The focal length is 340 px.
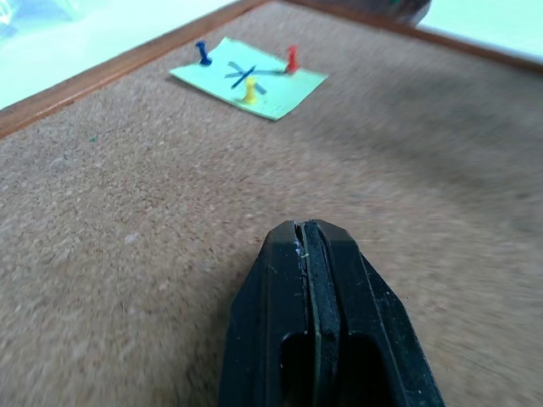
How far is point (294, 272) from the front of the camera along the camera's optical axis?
6.9 cm

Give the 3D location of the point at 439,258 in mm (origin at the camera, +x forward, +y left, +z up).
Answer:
(117, -59, -19)

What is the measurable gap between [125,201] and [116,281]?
3.5 cm

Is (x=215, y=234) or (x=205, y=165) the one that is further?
(x=205, y=165)

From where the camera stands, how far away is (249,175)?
0.141 meters

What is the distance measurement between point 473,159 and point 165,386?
0.152 m

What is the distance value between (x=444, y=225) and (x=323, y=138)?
65 millimetres

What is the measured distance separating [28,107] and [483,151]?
0.730ft

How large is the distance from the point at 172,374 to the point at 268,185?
7.6 cm

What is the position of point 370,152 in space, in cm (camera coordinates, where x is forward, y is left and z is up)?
(15.2, -4.5, 2.4)

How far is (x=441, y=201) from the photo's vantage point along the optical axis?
5.27 inches

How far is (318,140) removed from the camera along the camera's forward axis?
0.157 m

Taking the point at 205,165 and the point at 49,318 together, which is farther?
the point at 205,165

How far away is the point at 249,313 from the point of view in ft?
0.207

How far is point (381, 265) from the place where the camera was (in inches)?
4.52

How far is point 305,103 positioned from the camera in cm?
17.6

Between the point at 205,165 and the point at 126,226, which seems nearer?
the point at 126,226

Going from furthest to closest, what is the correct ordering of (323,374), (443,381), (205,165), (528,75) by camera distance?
(528,75), (205,165), (443,381), (323,374)

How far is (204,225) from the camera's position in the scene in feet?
0.406

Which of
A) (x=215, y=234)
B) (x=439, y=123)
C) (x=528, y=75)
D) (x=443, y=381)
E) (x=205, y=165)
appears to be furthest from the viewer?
(x=528, y=75)

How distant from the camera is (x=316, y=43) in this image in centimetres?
22.1

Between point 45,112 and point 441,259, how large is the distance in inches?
7.49

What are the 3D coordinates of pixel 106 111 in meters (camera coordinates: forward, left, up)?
(0.168, 0.083, 0.048)
